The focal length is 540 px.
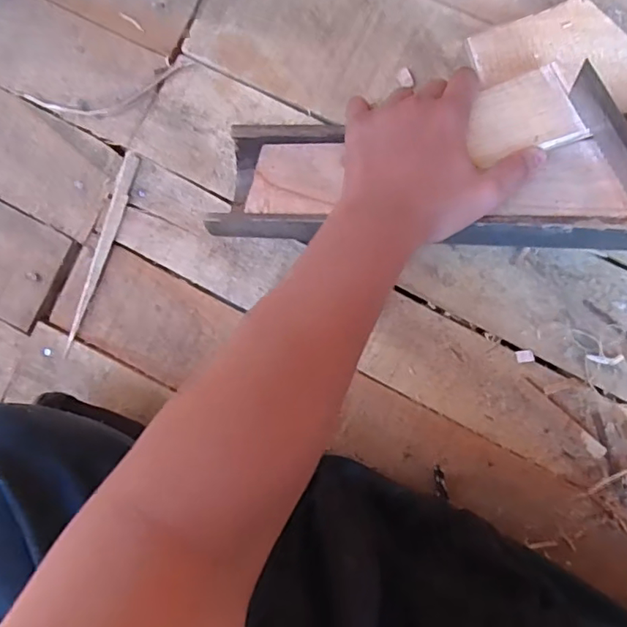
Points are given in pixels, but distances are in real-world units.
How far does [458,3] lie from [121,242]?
1.094 feet

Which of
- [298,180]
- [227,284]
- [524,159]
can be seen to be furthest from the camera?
[227,284]

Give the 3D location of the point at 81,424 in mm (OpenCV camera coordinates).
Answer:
(-126, 60, 306)

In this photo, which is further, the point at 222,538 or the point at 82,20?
the point at 82,20

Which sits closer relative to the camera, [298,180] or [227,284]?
[298,180]

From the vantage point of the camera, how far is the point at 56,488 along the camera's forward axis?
0.263 metres

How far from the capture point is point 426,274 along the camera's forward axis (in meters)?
0.423

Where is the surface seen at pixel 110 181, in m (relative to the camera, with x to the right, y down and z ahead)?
(-0.171, -0.112, 0.463)

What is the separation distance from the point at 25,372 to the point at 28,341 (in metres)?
0.026

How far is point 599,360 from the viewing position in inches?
15.85

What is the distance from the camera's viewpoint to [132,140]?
45.6 cm

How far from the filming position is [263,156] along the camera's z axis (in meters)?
0.394

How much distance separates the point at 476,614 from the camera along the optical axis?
29.8cm

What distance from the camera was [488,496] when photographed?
0.426 meters

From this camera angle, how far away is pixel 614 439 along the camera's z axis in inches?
16.06

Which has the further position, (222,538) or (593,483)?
(593,483)

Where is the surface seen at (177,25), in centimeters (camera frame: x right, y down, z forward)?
(-11.3, -24.0, 44.8)

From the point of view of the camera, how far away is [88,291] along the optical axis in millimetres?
464

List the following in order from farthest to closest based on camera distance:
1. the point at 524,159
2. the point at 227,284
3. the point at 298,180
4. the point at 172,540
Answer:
the point at 227,284 → the point at 298,180 → the point at 524,159 → the point at 172,540

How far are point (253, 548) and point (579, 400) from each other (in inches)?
11.95

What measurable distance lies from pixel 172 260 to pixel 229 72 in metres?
0.162

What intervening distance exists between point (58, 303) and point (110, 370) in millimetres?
73

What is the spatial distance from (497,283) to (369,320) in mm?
174
